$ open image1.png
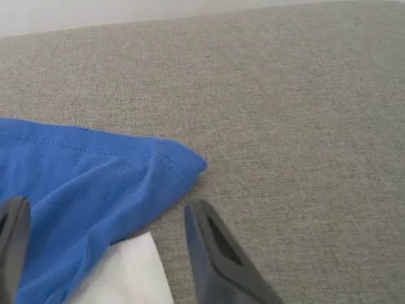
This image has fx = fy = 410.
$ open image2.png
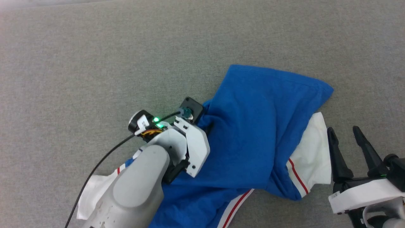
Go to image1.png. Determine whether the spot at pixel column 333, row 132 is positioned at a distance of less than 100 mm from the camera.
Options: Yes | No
No
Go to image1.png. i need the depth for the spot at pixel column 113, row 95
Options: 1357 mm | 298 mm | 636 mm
298 mm
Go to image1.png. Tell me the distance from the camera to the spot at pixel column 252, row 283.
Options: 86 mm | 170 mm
86 mm
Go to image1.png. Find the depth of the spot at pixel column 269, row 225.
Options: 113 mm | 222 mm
222 mm
